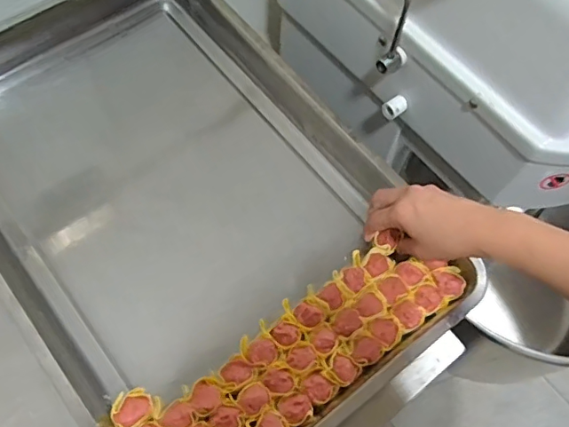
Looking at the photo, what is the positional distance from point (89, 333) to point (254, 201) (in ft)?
0.761

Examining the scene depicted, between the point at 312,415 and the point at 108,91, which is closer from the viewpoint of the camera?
the point at 312,415

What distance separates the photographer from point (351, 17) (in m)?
0.670

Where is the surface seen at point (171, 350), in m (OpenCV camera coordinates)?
(-0.115, 0.140, 0.501)

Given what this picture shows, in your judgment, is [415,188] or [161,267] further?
[161,267]

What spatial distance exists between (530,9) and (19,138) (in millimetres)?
569

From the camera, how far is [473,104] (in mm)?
575

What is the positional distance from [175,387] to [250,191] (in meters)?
0.241

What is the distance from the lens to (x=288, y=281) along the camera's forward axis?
54.8 centimetres

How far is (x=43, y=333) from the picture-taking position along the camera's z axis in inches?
17.77

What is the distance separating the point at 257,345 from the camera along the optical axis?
18.43 inches

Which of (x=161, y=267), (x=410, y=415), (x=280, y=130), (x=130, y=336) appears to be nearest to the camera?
(x=130, y=336)

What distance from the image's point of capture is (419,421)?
1.210 m

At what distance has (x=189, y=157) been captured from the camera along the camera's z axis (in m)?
0.622

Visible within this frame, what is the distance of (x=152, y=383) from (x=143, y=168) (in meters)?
0.264

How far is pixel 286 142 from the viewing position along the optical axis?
1.997 ft

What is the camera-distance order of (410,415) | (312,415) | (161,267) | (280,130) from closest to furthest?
1. (312,415)
2. (161,267)
3. (280,130)
4. (410,415)

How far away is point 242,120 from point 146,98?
132 mm

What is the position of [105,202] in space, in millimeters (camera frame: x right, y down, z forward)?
(-209, -11, 586)

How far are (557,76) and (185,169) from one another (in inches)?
16.17

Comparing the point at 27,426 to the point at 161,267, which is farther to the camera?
the point at 161,267

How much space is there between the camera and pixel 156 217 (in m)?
0.588

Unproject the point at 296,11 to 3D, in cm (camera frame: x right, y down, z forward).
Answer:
(1.7, -28.6, 75.0)
